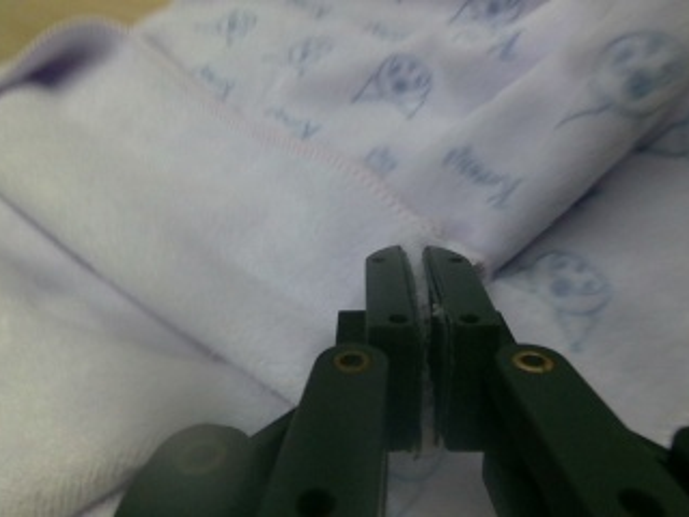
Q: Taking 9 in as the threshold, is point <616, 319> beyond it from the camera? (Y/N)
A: N
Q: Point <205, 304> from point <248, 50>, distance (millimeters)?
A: 118 mm
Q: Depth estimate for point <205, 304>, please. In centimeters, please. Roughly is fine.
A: 13 cm
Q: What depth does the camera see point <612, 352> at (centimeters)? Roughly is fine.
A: 10 cm
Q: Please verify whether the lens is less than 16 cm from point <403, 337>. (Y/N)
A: Y
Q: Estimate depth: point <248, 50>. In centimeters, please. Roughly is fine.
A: 20 cm
